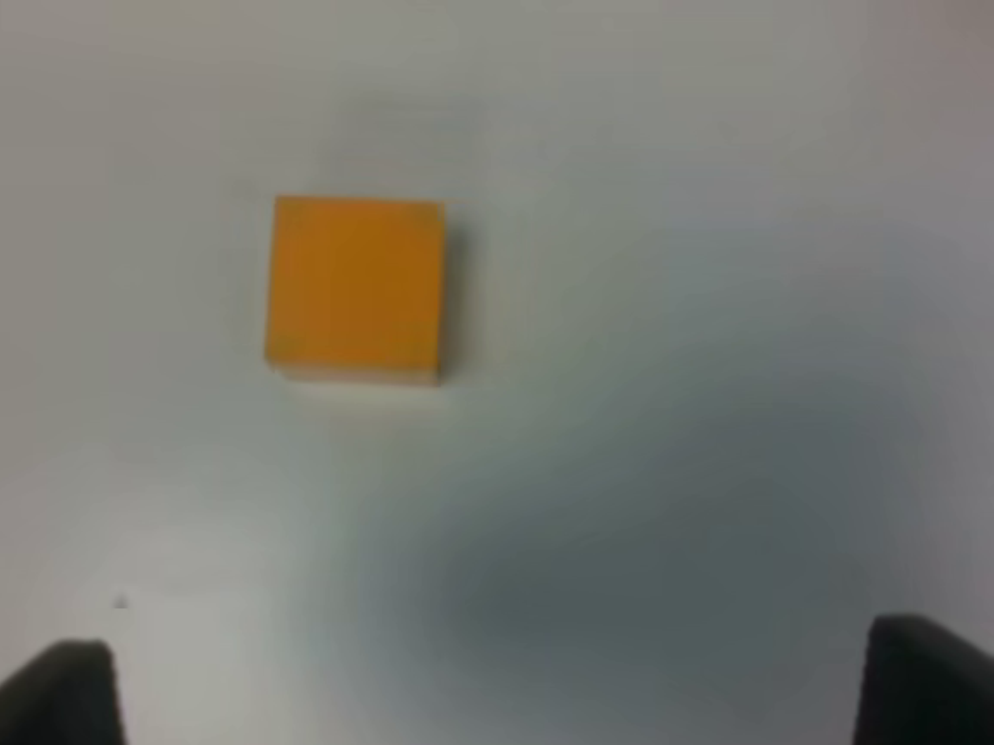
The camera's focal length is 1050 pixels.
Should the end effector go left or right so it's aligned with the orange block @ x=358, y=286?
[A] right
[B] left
B
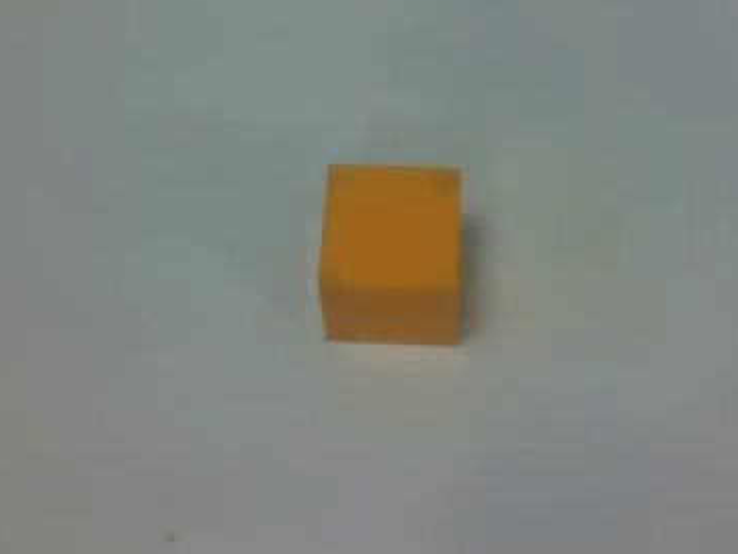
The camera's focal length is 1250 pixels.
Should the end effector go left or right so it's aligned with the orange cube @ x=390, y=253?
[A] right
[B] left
A
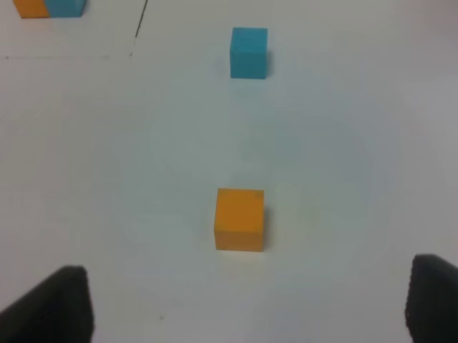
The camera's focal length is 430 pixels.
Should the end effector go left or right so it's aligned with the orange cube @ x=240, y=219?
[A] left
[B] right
B
